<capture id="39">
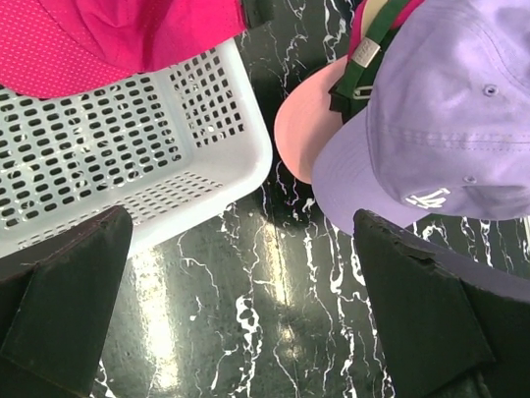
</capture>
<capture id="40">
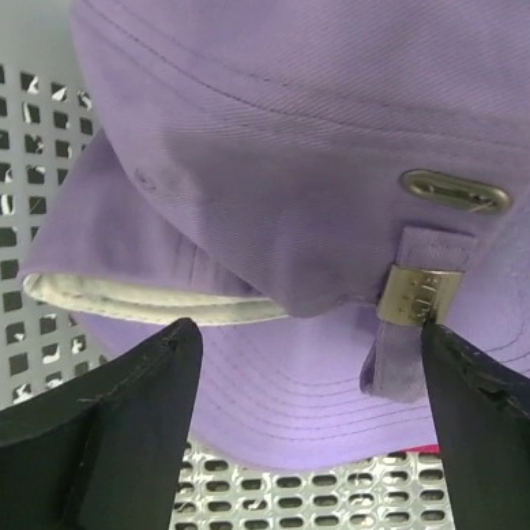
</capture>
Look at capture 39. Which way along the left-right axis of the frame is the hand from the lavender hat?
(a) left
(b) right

a

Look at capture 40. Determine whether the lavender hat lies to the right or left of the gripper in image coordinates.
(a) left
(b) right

b

